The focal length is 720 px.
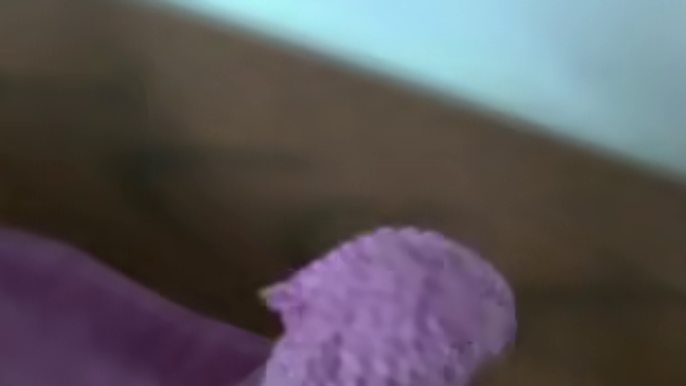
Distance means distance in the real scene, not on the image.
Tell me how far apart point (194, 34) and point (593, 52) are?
0.21 meters

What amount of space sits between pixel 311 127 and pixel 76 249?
13.6cm

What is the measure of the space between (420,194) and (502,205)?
0.137 ft

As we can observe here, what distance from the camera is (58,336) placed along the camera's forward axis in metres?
0.32

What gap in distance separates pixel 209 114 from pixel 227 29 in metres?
0.06

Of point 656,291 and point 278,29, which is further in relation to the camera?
point 278,29

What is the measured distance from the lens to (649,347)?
0.34 metres

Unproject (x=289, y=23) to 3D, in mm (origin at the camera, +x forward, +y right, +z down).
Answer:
(407, -30, -94)

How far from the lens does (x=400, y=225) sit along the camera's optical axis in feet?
1.19

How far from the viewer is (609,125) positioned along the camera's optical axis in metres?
0.38

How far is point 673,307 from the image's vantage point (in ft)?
1.16

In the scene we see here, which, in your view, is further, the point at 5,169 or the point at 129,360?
the point at 5,169

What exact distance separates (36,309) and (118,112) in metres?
0.12

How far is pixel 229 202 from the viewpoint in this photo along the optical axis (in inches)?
14.26

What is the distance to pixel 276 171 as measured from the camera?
37.2 centimetres

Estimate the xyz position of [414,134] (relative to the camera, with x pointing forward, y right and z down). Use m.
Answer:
(0.389, 0.037, -0.031)

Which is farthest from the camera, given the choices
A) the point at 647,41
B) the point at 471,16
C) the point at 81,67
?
the point at 81,67

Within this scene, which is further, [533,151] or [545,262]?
[533,151]

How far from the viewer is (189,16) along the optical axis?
41.7 centimetres

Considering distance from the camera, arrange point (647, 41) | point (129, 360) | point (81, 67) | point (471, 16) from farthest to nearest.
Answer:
point (81, 67), point (471, 16), point (647, 41), point (129, 360)

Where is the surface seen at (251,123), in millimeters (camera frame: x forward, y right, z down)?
(386, -49, -37)

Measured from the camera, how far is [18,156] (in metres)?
0.37

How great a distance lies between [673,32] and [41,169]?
1.019 ft
